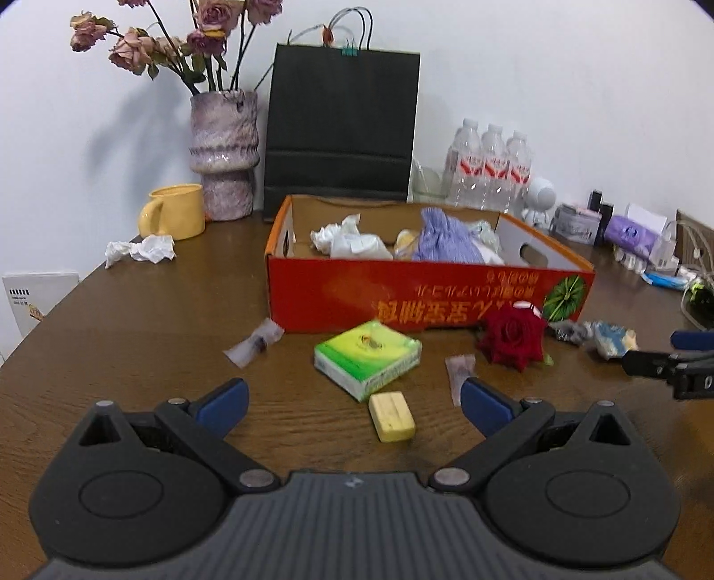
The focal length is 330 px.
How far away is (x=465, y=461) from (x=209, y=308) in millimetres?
294

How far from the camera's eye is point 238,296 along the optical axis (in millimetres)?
330

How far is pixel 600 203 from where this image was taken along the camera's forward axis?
68.0cm

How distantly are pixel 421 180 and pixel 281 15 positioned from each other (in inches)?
18.27

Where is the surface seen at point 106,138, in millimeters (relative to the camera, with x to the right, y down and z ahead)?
(-573, -368, 540)

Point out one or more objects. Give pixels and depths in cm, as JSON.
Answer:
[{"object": "red box", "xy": [429, 299], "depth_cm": 27.5}, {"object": "green tissue pack", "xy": [368, 358], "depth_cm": 22.5}, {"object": "table", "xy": [112, 339], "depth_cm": 24.4}]

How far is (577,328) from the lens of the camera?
296mm

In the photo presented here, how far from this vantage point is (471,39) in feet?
1.719

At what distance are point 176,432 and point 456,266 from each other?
0.235 metres

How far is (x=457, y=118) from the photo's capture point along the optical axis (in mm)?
619

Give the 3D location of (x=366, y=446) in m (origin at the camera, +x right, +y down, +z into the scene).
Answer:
(0.006, 0.088, 0.184)

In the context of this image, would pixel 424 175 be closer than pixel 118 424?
No

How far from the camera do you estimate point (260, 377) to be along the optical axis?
9.01 inches

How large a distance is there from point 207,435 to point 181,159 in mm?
706

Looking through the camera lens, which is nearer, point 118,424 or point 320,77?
point 118,424

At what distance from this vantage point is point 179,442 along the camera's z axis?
7.2 centimetres

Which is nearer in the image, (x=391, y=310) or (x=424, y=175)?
(x=391, y=310)

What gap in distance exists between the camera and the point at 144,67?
0.377m
